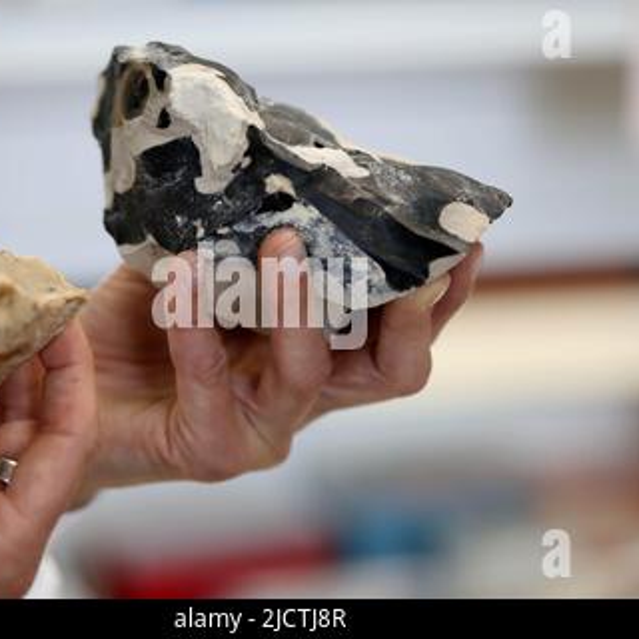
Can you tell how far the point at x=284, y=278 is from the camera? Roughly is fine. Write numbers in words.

sixty-one centimetres

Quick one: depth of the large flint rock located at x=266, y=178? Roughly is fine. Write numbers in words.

sixty-two centimetres

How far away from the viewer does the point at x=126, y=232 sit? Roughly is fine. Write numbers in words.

sixty-five centimetres

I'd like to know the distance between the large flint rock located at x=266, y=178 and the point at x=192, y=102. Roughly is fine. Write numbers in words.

four centimetres

